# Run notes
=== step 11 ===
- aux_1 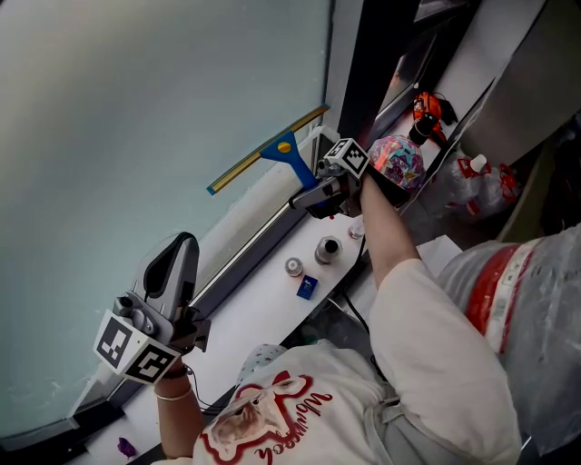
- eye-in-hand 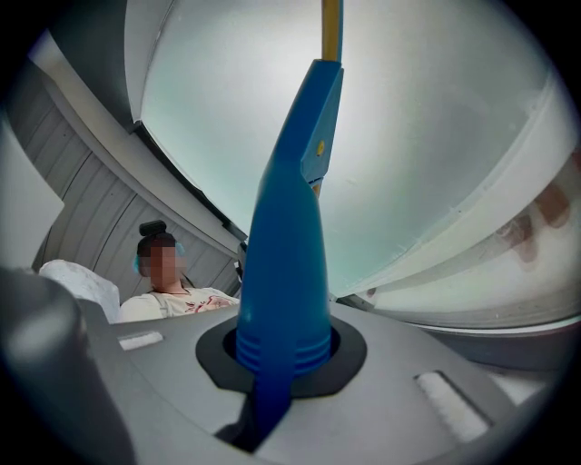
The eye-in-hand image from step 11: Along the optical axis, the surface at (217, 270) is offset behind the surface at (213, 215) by 87 cm.
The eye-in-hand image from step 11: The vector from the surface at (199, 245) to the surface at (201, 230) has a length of 54 cm.
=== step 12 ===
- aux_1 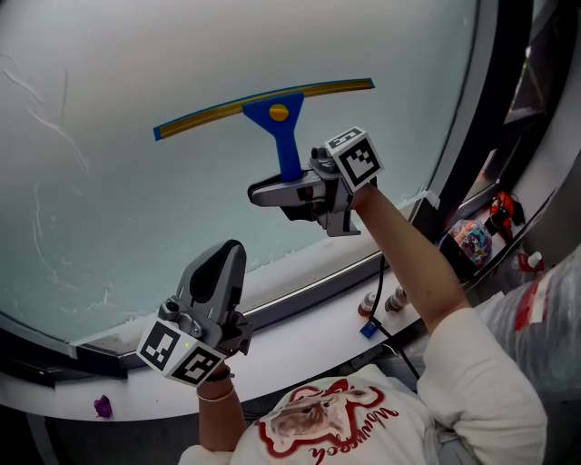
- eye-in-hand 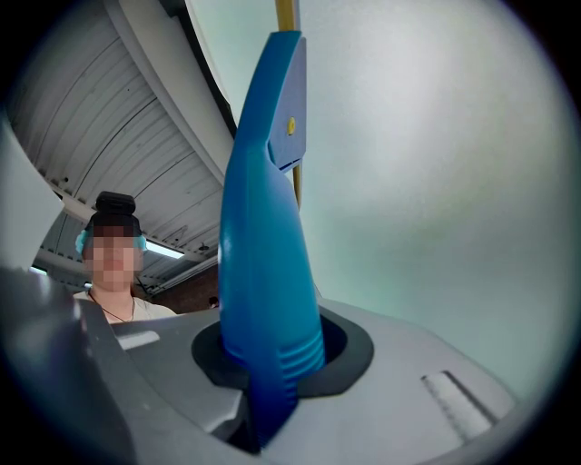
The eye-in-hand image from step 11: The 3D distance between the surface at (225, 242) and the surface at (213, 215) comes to 59 cm.
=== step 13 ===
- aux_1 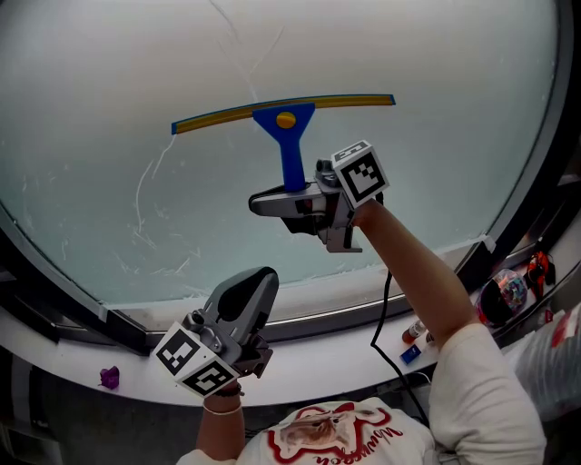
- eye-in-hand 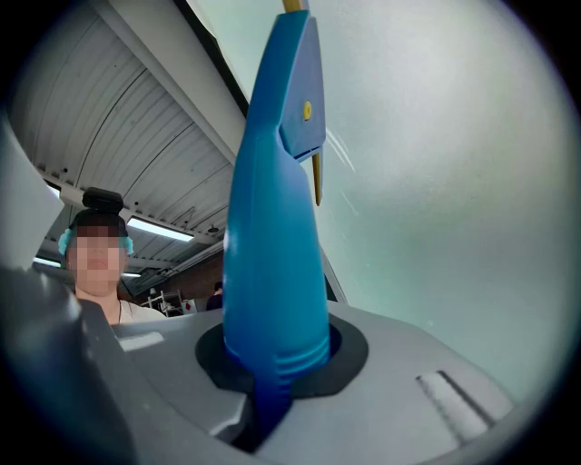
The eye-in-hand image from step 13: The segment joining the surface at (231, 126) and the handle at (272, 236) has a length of 146 cm.
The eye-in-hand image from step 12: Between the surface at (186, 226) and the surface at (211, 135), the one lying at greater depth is the surface at (186, 226).
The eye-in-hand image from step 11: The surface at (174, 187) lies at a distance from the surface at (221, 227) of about 93 cm.
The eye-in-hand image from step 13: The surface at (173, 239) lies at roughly 257 cm from the camera.
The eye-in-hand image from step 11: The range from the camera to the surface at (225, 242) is 225 cm.
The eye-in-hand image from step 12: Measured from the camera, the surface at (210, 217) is 234 cm away.
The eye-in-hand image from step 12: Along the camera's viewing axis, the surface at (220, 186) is 191 cm out.
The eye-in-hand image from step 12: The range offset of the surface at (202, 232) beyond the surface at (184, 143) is 140 cm.
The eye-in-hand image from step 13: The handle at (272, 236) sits 6 cm from the camera.
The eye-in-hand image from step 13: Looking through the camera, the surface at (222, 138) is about 113 cm away.
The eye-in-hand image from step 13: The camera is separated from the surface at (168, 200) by 172 cm.
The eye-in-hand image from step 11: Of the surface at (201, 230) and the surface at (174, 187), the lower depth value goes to the surface at (174, 187).
